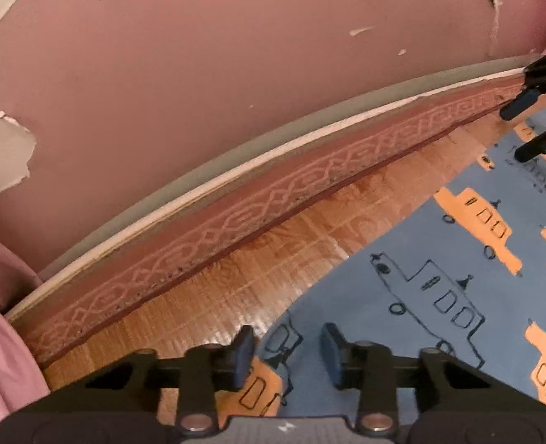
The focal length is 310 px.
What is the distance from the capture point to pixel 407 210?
0.22 meters

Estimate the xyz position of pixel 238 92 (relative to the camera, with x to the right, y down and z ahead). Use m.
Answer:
(-0.035, -0.126, 0.280)

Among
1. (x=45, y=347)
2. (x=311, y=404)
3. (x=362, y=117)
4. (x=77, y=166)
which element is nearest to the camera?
(x=311, y=404)

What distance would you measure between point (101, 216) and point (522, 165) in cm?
42.4

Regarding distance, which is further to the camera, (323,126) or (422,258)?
(323,126)

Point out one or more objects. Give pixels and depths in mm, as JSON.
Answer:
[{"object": "wooden floor", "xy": [218, 298], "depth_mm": 193}, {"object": "pants", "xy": [471, 269], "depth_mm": 176}, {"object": "pink wall", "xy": [243, 74], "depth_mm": 269}]

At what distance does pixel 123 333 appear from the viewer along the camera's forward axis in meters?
0.18

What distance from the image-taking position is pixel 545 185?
0.21m

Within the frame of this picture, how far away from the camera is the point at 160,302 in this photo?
19.4 centimetres

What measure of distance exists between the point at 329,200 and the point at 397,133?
0.11 m

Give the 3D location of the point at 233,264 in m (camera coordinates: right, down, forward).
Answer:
(-0.027, 0.029, 0.206)

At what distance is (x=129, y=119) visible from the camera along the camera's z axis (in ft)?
0.78

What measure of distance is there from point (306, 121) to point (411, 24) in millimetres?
218

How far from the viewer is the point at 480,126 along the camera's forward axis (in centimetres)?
27.9

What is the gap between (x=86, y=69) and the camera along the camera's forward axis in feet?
0.62

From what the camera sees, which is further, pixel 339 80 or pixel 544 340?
pixel 339 80

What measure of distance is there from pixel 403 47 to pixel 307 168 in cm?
25.1

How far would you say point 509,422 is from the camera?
4.1 cm
